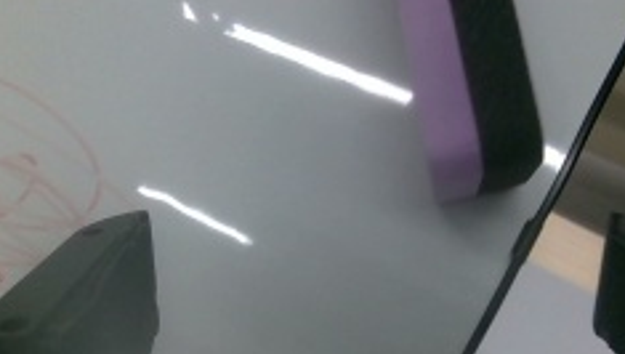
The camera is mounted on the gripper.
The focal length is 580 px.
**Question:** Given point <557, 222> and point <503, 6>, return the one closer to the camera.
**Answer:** point <503, 6>

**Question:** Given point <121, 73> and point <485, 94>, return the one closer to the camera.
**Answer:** point <485, 94>

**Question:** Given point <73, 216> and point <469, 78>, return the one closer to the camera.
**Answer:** point <469, 78>

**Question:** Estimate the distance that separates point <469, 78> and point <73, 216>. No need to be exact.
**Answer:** approx. 15cm

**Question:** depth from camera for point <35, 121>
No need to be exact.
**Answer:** approx. 23cm

